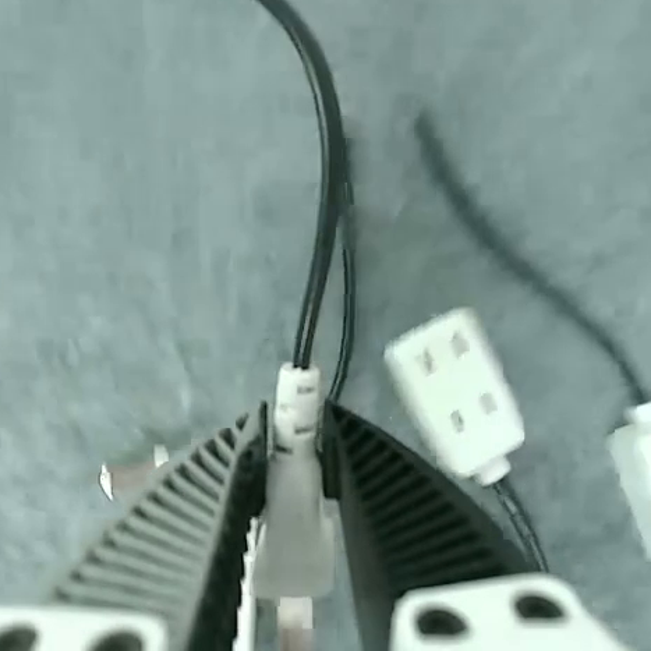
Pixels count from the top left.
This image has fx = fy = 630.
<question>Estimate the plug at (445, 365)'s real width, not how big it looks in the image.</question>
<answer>3.3 centimetres</answer>
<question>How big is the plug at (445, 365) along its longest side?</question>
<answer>5.7 centimetres</answer>
